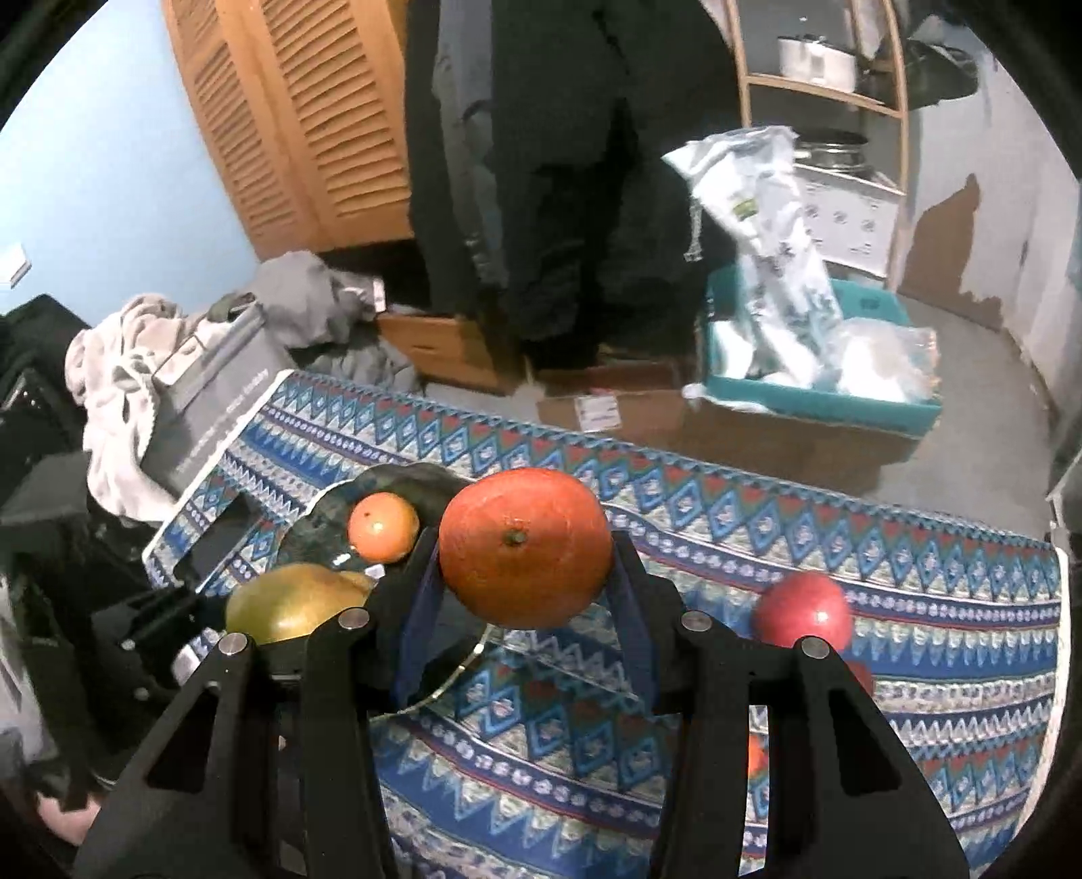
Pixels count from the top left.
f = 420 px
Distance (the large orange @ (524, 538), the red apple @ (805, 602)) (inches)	9.0
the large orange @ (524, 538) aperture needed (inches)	1.7
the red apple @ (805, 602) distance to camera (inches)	8.2
